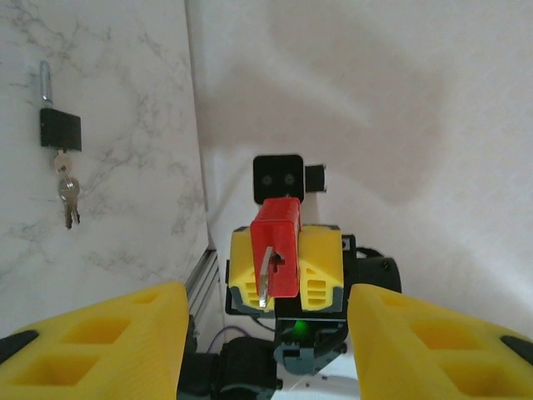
<question>Estimate the red padlock located at (279, 246)'s real width, not how big it looks in the image. Round it. Spell it out.</question>
<answer>Two centimetres</answer>
<question>Before I go further, how long is the red padlock located at (279, 246)? Round it. Spell it out.</question>
<answer>Five centimetres</answer>
<question>How far is the small black padlock located at (60, 129) to the red padlock located at (279, 246)? Round it. Spell it out.</question>
<answer>Twenty centimetres</answer>
<question>Need the farther of the red padlock located at (279, 246) and the small black padlock located at (60, 129) from the camera.</question>
<answer>The small black padlock</answer>
